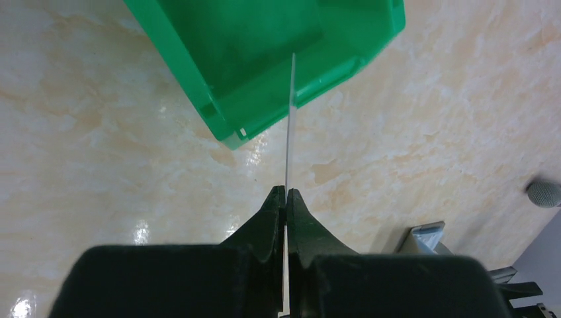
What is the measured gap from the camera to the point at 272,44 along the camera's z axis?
0.211 m

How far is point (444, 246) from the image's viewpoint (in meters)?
0.485

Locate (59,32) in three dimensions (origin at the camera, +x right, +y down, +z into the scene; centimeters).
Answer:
(-12.7, -7.1, 15.9)

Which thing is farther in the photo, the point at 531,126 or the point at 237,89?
the point at 531,126

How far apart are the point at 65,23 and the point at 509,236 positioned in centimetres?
85.5

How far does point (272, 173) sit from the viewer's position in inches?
10.77

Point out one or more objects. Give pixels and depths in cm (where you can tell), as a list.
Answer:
- card [290,119]
- green bin [231,40]: 19.7 cm

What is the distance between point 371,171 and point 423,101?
0.309 ft

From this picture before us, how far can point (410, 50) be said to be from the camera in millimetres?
269

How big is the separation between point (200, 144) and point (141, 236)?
102mm

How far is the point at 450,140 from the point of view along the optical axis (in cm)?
36.9

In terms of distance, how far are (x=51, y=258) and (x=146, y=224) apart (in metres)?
0.073

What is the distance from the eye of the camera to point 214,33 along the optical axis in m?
0.191

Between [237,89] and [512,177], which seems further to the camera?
[512,177]

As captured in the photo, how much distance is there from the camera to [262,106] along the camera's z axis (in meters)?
0.196

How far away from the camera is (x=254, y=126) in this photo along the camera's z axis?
19.2 cm

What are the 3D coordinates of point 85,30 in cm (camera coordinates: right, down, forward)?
(-11.6, -7.4, 16.3)

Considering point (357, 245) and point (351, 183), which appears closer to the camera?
point (351, 183)
